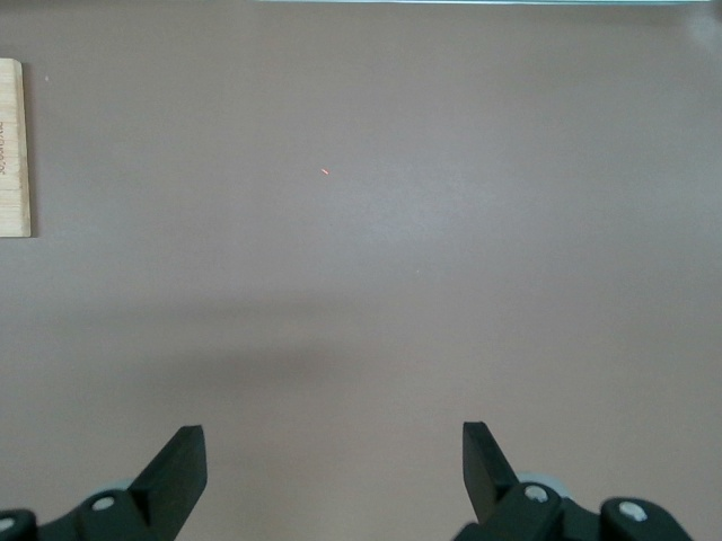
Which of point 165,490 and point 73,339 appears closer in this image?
point 165,490

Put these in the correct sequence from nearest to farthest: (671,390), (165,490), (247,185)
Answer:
(165,490) → (247,185) → (671,390)

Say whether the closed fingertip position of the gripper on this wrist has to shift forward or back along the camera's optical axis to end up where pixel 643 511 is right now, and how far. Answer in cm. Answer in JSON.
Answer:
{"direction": "back", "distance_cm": 7.0}

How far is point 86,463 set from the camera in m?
0.632

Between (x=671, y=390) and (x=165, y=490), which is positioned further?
(x=671, y=390)

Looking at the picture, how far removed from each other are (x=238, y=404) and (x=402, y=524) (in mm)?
309

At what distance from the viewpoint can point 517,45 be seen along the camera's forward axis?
2.027ft

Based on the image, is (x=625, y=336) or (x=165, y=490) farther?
(x=625, y=336)

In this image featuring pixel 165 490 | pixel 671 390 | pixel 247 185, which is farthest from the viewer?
pixel 671 390

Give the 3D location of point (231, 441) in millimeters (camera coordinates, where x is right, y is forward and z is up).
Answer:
(-194, 639, -249)

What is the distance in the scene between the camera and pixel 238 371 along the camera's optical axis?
63.2 centimetres

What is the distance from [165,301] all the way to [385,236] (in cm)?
32.8

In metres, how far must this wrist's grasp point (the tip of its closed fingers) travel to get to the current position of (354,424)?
0.509

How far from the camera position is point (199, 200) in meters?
0.614

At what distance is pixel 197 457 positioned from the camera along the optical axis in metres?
0.147

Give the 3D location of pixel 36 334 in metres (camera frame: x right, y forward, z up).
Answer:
(-0.466, 0.616, -0.088)

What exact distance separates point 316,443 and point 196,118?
19.57 inches

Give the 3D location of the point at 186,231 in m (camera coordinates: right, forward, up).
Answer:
(-0.251, 0.616, 0.058)

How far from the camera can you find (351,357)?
2.094 ft

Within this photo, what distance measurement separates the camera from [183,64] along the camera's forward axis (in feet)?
1.969

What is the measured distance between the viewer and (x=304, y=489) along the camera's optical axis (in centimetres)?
64.9

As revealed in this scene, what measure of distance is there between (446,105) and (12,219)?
2.026ft

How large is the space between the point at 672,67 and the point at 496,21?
0.875ft

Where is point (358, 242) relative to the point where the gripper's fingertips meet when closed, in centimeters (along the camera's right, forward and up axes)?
(0.3, 46.3, 10.2)

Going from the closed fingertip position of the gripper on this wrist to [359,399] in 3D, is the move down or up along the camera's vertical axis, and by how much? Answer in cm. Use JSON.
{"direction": "down", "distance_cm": 12.8}

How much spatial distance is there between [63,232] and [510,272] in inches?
25.20

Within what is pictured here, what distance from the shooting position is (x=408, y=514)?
0.658m
